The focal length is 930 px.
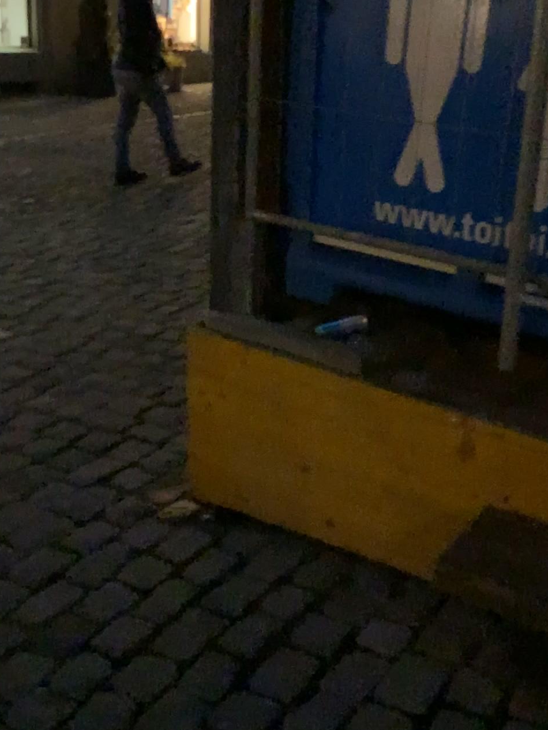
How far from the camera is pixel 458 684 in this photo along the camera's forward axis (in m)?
1.90

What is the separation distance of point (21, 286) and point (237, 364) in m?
2.47

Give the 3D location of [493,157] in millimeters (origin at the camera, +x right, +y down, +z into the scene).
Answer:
(480, -454, 1980)

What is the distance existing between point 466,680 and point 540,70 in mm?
1250

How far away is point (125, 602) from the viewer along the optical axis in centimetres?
222

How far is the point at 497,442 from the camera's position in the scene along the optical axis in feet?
6.54

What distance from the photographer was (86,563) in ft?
7.78

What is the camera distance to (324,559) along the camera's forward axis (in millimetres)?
2329

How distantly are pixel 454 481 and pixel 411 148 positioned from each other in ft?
2.50

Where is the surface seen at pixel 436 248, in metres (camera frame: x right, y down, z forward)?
(0.38, -0.27, 2.12)

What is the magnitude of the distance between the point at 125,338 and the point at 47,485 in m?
1.25

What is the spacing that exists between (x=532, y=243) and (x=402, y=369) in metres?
0.46

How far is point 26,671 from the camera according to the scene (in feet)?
6.65

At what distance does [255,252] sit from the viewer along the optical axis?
8.26ft

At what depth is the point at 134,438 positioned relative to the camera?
304 centimetres

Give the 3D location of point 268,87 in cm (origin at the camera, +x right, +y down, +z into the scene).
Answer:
(-2, -73, 238)

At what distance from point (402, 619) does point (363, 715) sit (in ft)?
0.98

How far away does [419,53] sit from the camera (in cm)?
200
